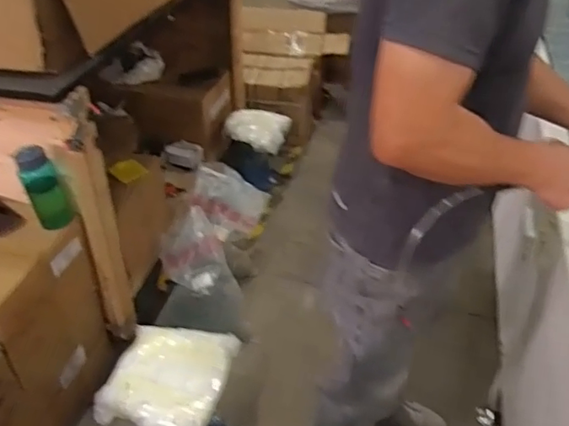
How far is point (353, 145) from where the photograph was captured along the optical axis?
859mm

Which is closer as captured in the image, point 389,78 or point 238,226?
point 389,78

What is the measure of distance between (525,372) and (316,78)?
198.5 cm

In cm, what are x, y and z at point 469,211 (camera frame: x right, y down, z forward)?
(29.0, -0.2, 86.4)

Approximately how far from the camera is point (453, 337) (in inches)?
74.23

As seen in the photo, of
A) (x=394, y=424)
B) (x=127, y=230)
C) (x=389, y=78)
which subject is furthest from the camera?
(x=127, y=230)

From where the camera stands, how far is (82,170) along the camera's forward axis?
4.369 ft

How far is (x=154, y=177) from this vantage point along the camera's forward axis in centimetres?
188.2

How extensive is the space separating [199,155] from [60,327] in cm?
111.0

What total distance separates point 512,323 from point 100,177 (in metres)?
1.092

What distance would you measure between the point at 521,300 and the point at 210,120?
60.17 inches

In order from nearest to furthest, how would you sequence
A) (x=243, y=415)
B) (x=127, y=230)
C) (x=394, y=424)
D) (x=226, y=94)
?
(x=394, y=424) < (x=243, y=415) < (x=127, y=230) < (x=226, y=94)

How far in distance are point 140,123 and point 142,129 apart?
0.031m

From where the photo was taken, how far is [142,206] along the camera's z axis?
1.857 meters

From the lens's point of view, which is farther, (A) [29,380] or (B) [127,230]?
(B) [127,230]

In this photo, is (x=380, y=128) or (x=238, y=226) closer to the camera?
(x=380, y=128)

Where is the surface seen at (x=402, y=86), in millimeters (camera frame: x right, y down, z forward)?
(138, -149, 646)

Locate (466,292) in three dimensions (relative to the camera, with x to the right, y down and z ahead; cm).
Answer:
(61.2, 26.8, 186.1)

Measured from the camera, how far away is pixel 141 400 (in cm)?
126.6

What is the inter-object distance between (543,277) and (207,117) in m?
1.580

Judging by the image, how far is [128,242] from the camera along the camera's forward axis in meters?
1.839

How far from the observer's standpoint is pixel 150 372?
1.317 m

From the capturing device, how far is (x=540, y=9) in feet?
2.467
